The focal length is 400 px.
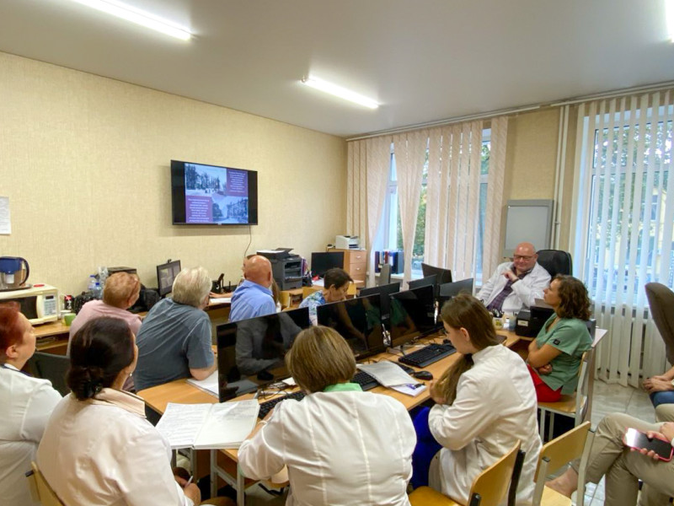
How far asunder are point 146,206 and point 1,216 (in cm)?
124

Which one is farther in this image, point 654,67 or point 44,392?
point 654,67

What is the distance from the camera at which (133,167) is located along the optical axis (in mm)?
3814

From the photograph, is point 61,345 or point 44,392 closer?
point 44,392

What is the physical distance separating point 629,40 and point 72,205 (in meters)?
4.63

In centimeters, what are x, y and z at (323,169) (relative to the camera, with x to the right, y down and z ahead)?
(-24, -127, 601)

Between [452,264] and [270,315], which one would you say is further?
[452,264]

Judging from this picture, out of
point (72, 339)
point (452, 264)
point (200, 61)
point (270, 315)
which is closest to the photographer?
point (72, 339)

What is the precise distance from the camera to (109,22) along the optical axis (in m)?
2.57

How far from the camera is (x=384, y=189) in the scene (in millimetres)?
5992

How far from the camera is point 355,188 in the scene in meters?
6.28

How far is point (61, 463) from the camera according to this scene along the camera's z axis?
110 cm

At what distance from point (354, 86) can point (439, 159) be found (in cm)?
190

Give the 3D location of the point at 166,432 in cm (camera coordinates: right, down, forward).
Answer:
(-70, 73, 157)

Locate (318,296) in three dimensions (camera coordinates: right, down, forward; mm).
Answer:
(-166, 346, 3170)

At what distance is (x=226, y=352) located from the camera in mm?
1800

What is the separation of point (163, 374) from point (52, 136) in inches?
98.9

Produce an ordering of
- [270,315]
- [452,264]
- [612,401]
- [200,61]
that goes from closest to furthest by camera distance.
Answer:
[270,315] → [200,61] → [612,401] → [452,264]

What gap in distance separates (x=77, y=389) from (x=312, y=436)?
72 centimetres

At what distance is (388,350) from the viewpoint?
2.80m

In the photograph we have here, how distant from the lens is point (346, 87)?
3998mm

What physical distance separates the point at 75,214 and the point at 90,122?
86 centimetres

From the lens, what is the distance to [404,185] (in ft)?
18.8
